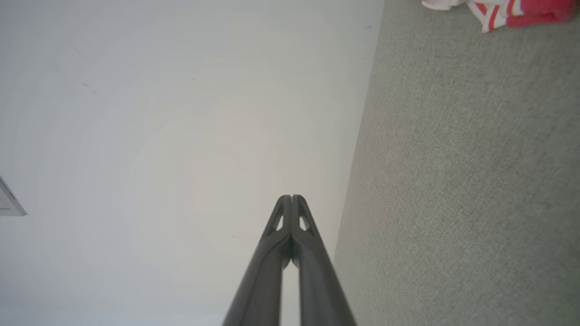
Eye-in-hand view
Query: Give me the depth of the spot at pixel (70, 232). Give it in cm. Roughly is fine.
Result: 68 centimetres.
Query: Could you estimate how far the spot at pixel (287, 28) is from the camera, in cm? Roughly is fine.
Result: 50 centimetres.
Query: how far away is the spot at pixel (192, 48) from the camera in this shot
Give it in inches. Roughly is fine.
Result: 20 inches.
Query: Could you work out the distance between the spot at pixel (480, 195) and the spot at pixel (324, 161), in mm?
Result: 527 millimetres.
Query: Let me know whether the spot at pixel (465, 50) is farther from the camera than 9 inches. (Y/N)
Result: N.
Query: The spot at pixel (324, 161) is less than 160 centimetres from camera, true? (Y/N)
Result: Y.
